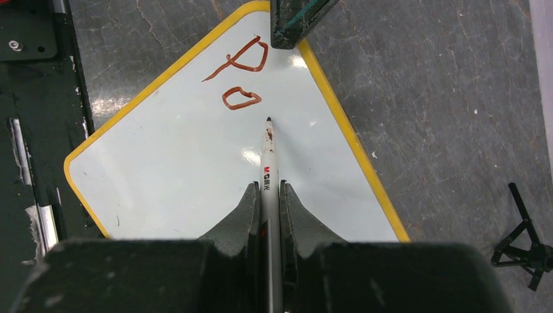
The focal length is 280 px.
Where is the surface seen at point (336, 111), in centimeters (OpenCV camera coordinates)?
(3.7, -2.8, 16.8)

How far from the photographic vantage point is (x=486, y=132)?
0.461 metres

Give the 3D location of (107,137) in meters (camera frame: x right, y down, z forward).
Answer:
(-0.145, -0.018, 0.243)

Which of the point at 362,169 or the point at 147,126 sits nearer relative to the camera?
the point at 362,169

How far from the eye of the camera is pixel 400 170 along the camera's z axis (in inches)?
16.48

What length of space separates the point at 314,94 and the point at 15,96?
326mm

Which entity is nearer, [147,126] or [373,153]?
[147,126]

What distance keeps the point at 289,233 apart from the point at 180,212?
188mm

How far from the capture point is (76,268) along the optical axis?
33mm

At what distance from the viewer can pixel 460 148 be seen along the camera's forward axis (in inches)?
17.60

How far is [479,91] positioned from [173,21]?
1.565 feet

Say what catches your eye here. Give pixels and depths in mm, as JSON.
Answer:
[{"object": "white marker", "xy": [267, 157], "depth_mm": 157}]

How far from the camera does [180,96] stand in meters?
0.203

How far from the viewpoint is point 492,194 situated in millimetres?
464

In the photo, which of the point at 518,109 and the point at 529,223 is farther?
the point at 518,109

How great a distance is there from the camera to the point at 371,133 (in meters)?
0.406

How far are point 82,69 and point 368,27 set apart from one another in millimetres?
375

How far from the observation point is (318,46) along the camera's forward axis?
0.387 meters
